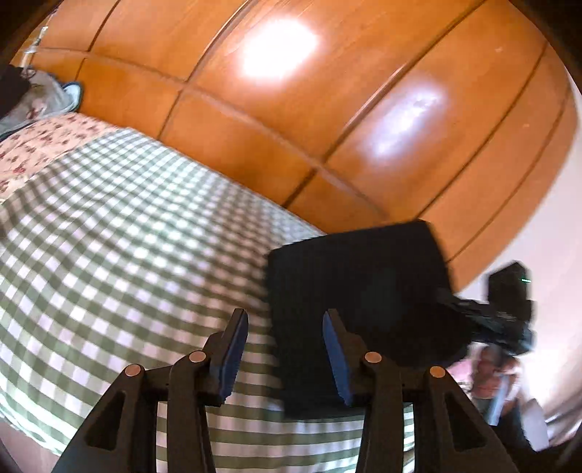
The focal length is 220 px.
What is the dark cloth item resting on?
The dark cloth item is on the checked cover.
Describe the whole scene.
A dark piece of cloth lies on a green and white checked cover, with a black gripper at its right side. Another black gripper reaches in from the bottom of the view. Behind them is a shiny orange-brown wooden panelled surface.
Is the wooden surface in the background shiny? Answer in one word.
Yes
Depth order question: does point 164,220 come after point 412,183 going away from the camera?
no
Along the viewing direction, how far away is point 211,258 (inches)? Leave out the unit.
11.9
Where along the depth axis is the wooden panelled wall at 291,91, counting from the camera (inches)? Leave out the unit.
16.5
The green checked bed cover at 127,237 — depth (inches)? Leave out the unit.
9.2
